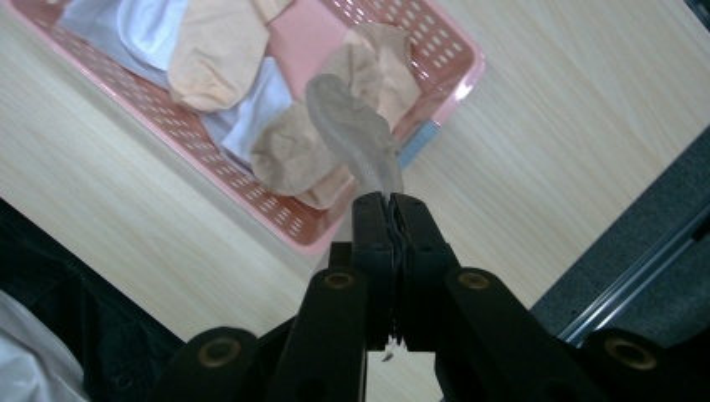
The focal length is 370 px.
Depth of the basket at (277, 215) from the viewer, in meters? 0.304 m.
